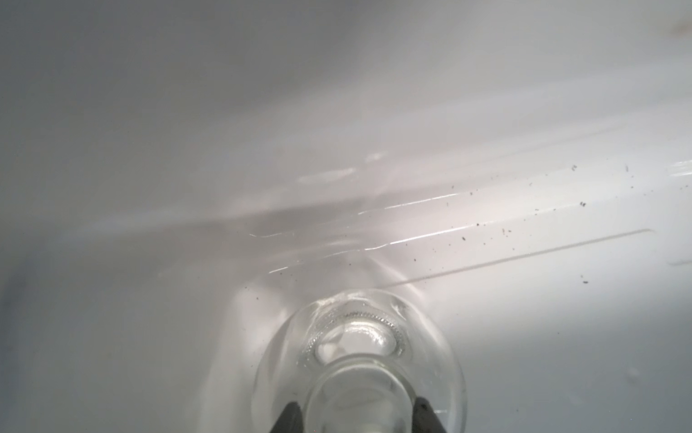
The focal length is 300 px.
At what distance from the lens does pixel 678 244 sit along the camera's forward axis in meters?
0.157

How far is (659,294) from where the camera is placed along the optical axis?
0.508 feet

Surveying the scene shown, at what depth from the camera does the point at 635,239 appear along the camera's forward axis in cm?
15.8

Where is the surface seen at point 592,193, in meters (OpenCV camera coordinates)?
(0.131, -0.011, 0.160)

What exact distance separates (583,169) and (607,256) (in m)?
0.044

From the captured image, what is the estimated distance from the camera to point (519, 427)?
0.150 m

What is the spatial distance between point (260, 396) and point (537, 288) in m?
0.153

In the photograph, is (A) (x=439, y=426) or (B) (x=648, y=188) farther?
(B) (x=648, y=188)

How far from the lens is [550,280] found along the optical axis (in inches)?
6.16

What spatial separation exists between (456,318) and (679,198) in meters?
0.133

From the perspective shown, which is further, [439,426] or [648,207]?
[648,207]

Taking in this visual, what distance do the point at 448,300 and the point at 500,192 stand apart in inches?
2.35

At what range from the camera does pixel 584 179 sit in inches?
6.30

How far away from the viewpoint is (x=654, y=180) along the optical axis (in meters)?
0.160

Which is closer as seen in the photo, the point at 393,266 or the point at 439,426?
the point at 439,426

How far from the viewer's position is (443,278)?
0.516 feet

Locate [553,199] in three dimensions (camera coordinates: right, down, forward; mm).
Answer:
(110, -8, 159)
